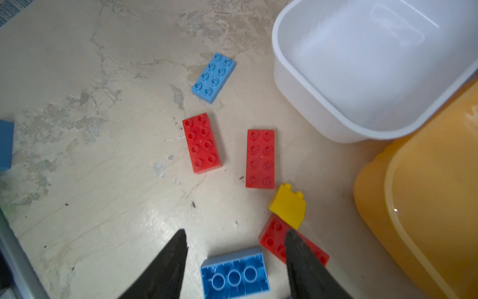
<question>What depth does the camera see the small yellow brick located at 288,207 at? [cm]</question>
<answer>Roughly 16.5 cm.</answer>
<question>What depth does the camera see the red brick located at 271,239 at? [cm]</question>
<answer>Roughly 17.1 cm.</answer>
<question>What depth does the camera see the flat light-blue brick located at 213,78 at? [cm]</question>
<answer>Roughly 22.3 cm.</answer>
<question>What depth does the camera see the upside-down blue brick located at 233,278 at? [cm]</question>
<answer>Roughly 16.6 cm.</answer>
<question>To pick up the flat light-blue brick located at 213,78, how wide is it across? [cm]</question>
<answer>Roughly 3.2 cm.</answer>
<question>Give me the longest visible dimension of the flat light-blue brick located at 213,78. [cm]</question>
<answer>Roughly 6.4 cm.</answer>
